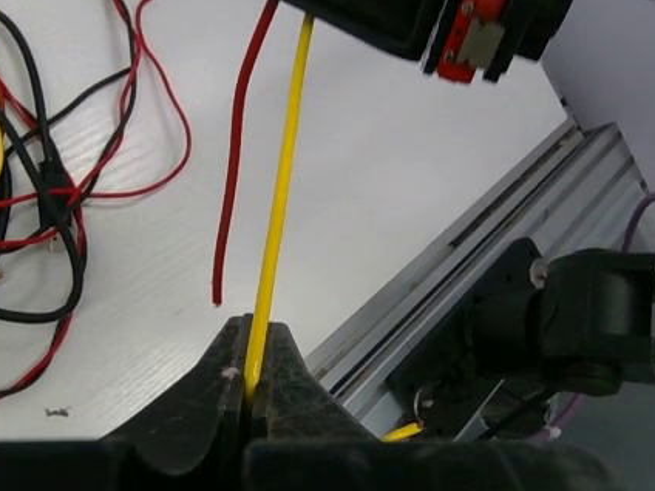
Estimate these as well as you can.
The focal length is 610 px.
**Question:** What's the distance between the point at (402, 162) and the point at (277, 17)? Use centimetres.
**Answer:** It comes to 14.2 centimetres.

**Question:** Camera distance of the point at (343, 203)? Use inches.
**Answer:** Somewhere near 17.2 inches.

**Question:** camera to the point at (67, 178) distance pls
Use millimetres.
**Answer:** The depth is 324 millimetres.

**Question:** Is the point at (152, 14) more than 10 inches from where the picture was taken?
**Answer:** yes

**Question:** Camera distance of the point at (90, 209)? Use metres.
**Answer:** The depth is 0.333 metres.

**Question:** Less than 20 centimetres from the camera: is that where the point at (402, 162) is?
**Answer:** no

